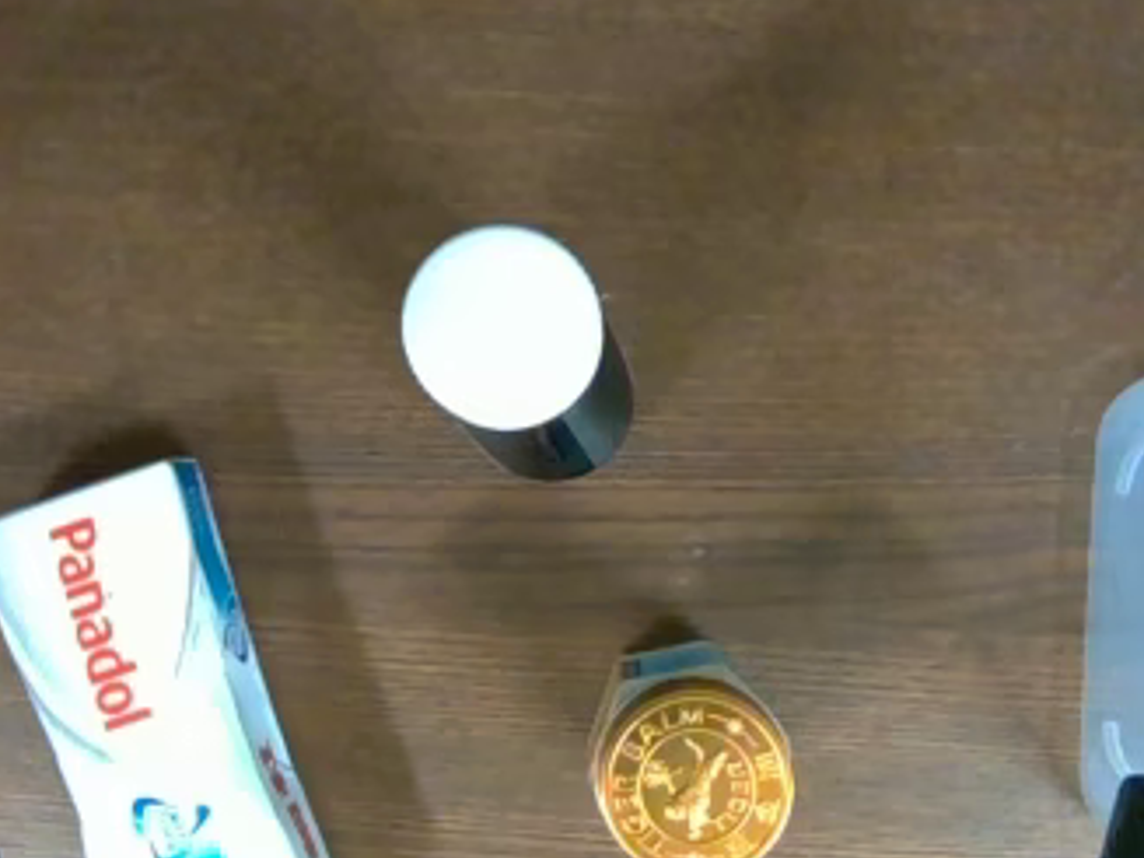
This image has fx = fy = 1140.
Query: Which side of the white cap @ [505, 306], right or left from the camera's view, can a gripper come in from sideways with no risk of bumping the gold-lidded jar?
Result: left
Query: A cursor meant for the gold-lidded jar was placed on the white cap @ [505, 306] by mistake. Which direction, as seen in this photo, corrects it: left or right?
Result: right
Query: A horizontal line sweeps down the photo from the top edge. Which of the gold-lidded jar or the white cap @ [505, 306] does it touch first?
Result: the white cap
Query: Does the white Panadol box @ [103, 565] fall inside the right half of the frame?
Result: no
